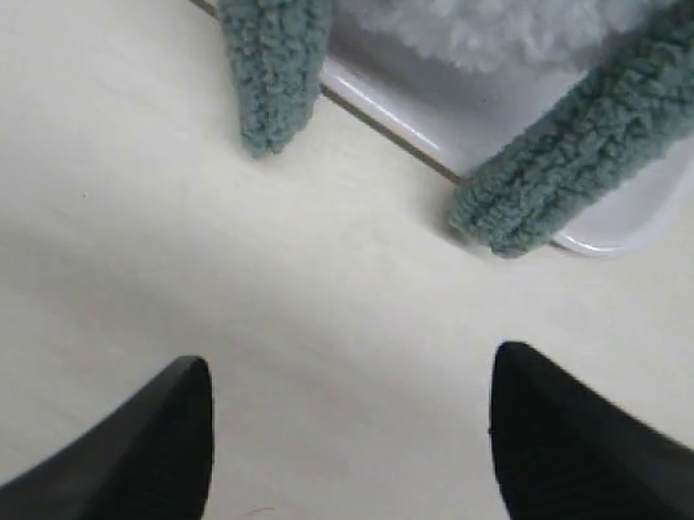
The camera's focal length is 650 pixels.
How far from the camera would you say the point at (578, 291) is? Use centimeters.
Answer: 25.0 centimeters
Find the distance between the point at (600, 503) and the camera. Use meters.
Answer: 0.078 meters
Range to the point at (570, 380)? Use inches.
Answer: 4.0 inches
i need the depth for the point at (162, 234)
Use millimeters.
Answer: 216 millimeters
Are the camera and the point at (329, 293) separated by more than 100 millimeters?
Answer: yes
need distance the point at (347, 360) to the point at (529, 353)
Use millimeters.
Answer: 127 millimeters
